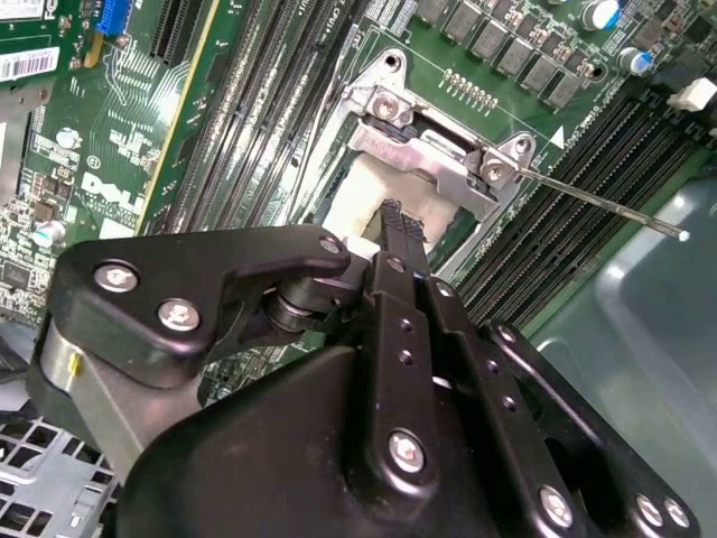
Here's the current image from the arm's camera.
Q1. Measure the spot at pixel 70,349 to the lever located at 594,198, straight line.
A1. It's about 0.128 meters.

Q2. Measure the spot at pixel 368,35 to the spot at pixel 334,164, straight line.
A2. It's about 0.045 meters.

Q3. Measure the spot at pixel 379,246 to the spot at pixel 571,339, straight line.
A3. It's about 0.104 meters.

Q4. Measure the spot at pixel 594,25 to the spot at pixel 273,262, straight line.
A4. It's about 0.124 meters.

